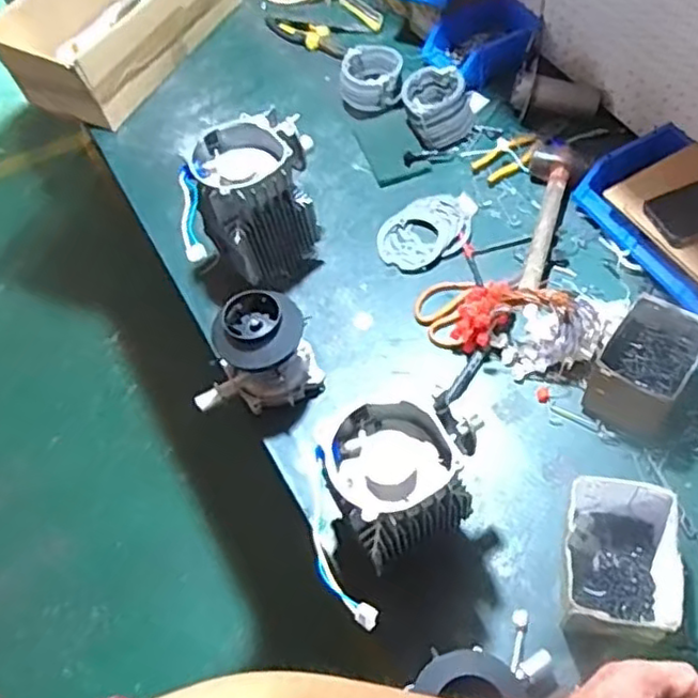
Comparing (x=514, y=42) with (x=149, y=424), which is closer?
(x=514, y=42)

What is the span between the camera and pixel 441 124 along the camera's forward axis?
3.699ft

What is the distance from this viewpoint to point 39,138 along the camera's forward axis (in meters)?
2.340

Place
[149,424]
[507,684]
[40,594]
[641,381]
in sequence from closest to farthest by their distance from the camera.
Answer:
[507,684], [641,381], [40,594], [149,424]

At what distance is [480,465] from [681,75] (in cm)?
63.4

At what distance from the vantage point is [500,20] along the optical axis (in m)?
1.186

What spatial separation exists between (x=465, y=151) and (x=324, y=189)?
0.789ft

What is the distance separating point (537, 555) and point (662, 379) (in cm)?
26.4

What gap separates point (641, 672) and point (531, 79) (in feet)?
2.988

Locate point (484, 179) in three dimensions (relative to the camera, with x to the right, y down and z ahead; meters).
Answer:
(0.220, -0.271, 1.087)

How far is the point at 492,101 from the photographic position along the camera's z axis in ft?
3.887

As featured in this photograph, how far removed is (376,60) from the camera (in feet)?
3.887

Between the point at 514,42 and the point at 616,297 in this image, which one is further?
the point at 514,42

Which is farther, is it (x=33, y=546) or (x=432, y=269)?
(x=33, y=546)

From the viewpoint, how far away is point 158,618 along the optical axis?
1.561m

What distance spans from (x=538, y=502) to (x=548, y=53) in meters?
0.799

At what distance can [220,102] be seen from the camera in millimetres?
1299

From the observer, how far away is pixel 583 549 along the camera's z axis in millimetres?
780

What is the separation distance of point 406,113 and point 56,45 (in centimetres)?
68.2

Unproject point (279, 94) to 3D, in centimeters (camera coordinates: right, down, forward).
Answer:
(-11.6, -45.4, 126.3)

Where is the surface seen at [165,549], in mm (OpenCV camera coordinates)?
(-384, 432, 1572)

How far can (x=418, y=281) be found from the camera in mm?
1006

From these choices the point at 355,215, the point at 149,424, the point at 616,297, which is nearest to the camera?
the point at 616,297
